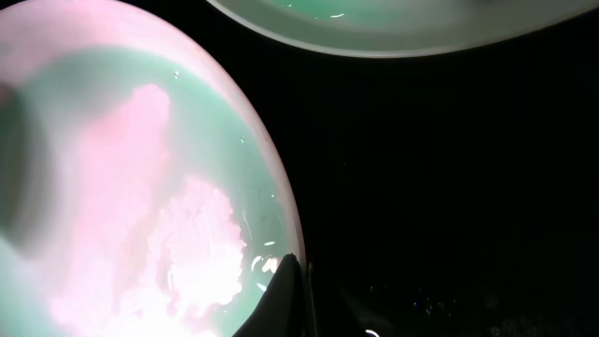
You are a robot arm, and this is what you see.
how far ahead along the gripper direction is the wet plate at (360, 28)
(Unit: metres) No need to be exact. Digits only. 0.04
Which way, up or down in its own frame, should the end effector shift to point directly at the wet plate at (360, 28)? up
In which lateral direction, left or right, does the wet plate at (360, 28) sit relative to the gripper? right
